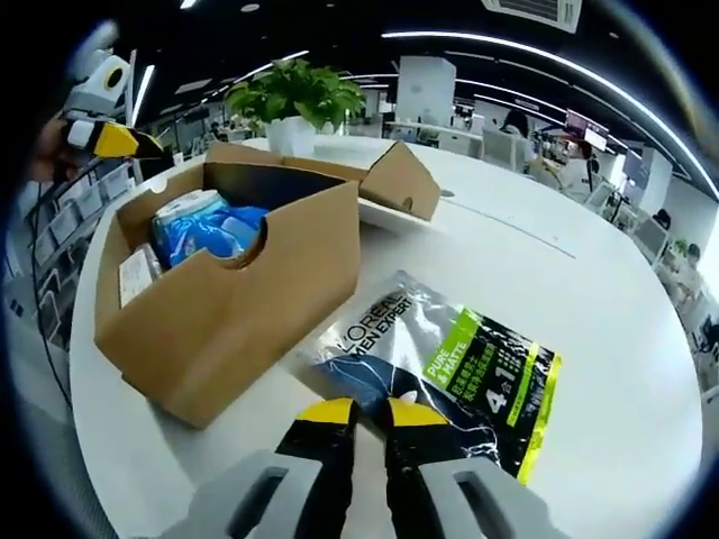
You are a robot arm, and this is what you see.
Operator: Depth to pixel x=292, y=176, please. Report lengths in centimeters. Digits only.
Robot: 16
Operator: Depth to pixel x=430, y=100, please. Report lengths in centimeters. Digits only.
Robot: 388
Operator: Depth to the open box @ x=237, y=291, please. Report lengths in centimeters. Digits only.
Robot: 9
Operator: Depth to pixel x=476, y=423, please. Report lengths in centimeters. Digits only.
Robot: 11
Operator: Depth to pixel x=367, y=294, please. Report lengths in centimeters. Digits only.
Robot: 18
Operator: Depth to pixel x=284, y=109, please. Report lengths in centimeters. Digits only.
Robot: 42
